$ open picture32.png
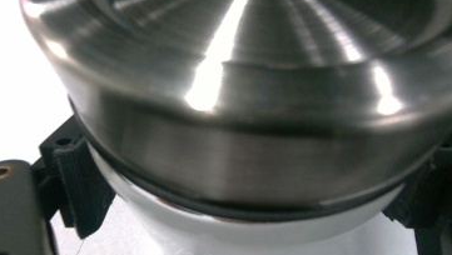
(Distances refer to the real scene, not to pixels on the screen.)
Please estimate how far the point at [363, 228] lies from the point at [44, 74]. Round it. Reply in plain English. Estimated: 0.27 m.
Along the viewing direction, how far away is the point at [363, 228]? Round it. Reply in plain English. The point at [363, 228] sits about 0.18 m away.
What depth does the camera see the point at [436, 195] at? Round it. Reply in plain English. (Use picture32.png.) It's about 0.08 m away.
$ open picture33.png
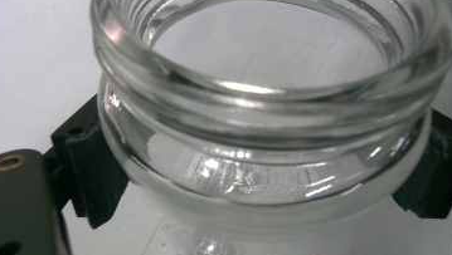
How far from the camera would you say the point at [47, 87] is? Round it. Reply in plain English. Somewhere near 0.22 m.
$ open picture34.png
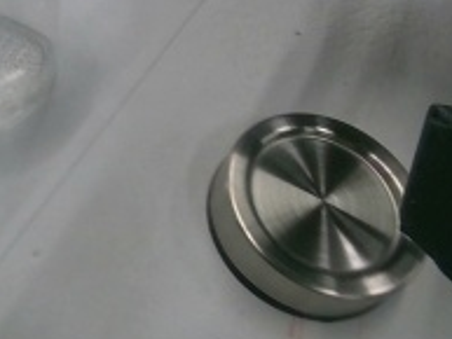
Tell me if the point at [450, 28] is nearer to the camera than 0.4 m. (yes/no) yes
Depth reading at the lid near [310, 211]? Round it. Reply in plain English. The camera is 0.18 m from the lid near [310, 211].
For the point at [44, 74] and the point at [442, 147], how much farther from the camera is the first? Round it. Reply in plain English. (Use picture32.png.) Close to 0.15 m.
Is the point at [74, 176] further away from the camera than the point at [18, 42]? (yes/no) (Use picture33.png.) no
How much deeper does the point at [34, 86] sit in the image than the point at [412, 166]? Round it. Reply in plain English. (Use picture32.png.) Approximately 0.15 m.
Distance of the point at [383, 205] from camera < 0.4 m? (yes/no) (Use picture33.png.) yes
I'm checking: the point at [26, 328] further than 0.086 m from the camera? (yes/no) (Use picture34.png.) yes
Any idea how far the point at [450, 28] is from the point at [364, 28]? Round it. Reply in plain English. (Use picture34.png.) The distance is about 0.05 m.
